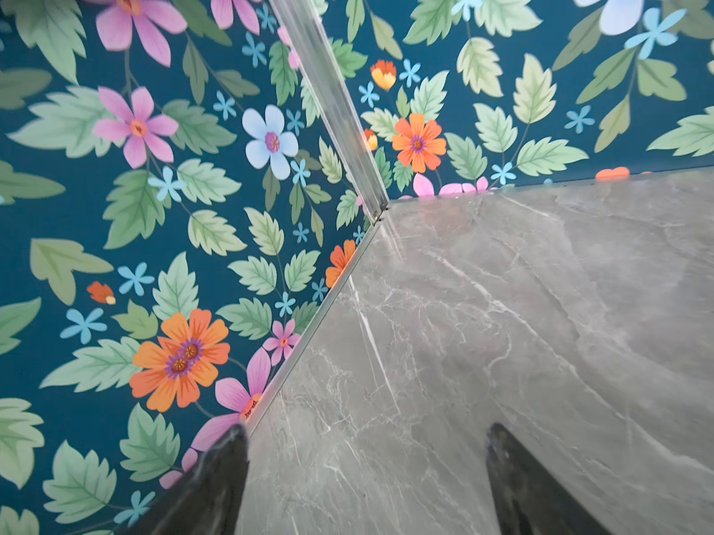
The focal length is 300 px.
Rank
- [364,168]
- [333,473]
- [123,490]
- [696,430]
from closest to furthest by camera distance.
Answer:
[696,430] < [333,473] < [123,490] < [364,168]

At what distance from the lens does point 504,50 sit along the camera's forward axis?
33.1 cm

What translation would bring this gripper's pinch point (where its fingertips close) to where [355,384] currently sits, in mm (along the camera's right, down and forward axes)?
(-7, 61, 209)

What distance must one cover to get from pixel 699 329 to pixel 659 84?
23.6cm

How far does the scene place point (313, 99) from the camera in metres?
0.467

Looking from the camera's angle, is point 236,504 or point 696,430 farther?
point 696,430

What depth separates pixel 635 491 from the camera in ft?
0.535

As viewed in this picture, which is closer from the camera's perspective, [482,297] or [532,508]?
[532,508]

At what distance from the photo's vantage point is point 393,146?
0.490 meters

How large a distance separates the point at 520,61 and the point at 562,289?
0.248 meters

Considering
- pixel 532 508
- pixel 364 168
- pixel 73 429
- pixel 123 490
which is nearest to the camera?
pixel 532 508

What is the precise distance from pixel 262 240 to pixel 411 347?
0.794ft

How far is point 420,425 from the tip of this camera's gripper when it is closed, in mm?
174

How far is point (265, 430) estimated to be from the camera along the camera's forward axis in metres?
0.325

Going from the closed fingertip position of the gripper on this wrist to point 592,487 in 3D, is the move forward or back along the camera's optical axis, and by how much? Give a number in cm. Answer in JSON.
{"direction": "forward", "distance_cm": 7.7}

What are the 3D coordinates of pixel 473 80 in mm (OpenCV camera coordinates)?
(148, -220, 368)

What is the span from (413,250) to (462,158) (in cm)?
15.4

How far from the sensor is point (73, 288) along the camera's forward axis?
0.278 meters

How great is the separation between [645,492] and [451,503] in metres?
0.112

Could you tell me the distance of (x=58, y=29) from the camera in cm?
25.1

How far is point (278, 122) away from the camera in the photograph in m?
0.421

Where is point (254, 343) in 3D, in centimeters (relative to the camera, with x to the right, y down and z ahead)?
(-13.6, 9.6, 41.0)

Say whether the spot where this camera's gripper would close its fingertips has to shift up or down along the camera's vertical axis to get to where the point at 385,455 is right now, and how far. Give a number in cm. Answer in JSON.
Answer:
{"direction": "down", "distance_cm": 9.3}

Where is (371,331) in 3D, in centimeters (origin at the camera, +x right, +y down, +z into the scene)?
(1.8, 6.9, 34.5)

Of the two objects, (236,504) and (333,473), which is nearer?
(236,504)

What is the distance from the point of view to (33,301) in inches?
10.23

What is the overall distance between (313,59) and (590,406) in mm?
496
